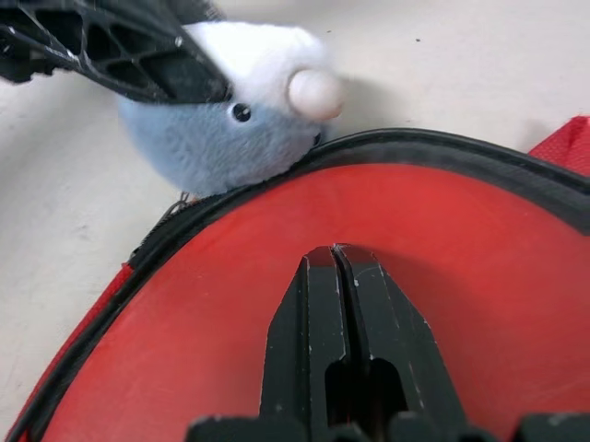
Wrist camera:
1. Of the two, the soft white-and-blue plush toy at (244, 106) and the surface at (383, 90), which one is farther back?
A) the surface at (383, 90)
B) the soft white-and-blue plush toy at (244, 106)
A) the surface at (383, 90)
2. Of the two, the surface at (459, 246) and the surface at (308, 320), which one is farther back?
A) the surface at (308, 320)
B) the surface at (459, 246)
B) the surface at (459, 246)
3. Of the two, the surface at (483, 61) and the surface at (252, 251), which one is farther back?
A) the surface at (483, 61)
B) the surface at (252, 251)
A) the surface at (483, 61)
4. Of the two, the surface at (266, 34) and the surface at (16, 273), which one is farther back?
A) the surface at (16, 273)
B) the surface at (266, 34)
A) the surface at (16, 273)
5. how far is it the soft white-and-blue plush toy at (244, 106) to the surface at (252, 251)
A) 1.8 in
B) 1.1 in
A) 1.8 in
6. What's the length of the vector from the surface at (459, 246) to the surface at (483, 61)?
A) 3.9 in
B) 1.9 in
A) 3.9 in
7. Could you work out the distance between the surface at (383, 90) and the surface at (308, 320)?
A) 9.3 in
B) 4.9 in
B) 4.9 in
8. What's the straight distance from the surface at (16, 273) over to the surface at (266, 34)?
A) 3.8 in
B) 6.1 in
B) 6.1 in
